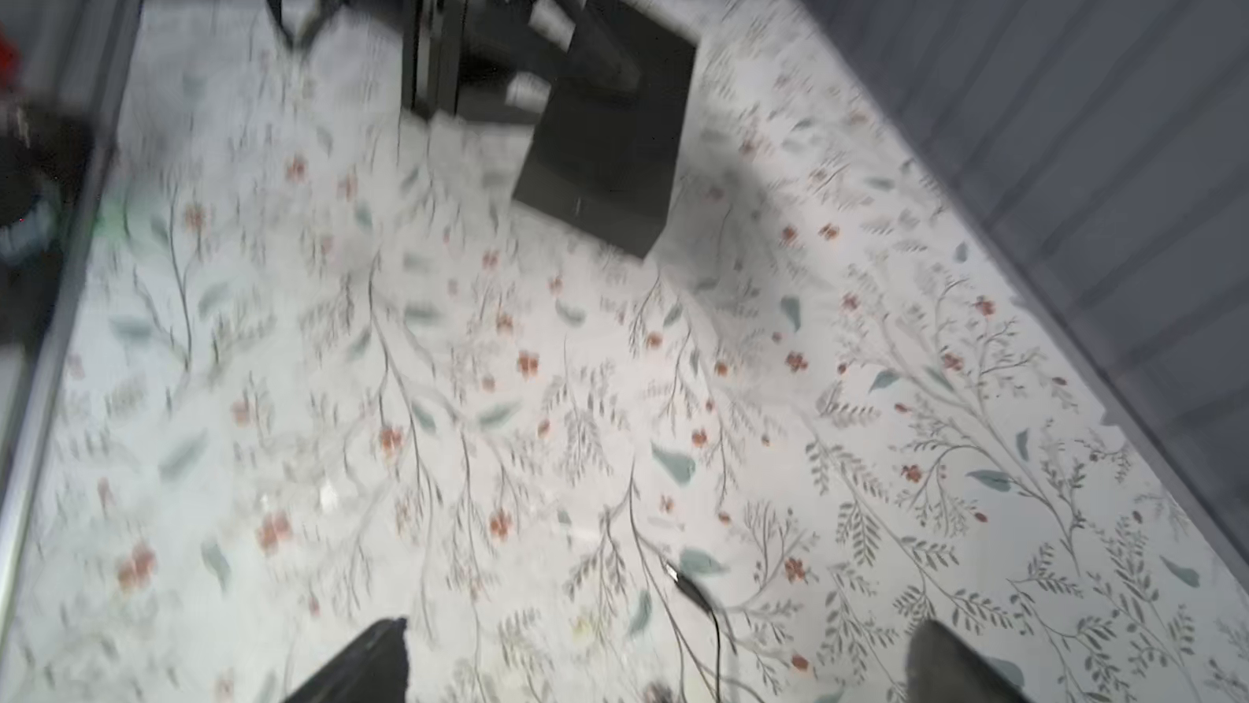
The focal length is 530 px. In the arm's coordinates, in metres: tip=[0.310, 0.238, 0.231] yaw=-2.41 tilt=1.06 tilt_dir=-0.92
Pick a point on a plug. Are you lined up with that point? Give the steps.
Plug: at (679, 578)
Going straight down, the gripper lands at: (591, 696)
Error right in the image ≈ 0.048 m
Error up in the image ≈ 0.056 m
Image right, in the arm's axes = (cos(yaw), sin(yaw)) = (cos(-2.41), sin(-2.41)) = (-0.744, -0.668)
Image up, in the arm's axes = (-sin(yaw), cos(yaw)) = (0.668, -0.744)
Move = error right · image right + error up · image up = 0.048 · (-0.744, -0.668) + 0.056 · (0.668, -0.744) = (0.002, -0.074) m
New position = tip + move = (0.310, 0.238) + (0.002, -0.074) = (0.312, 0.164) m
Length of the move = √(0.002² + (-0.074)²) = 0.074 m
Lined up (within 0.02 m)? 0.074 ≥ 0.02, so no
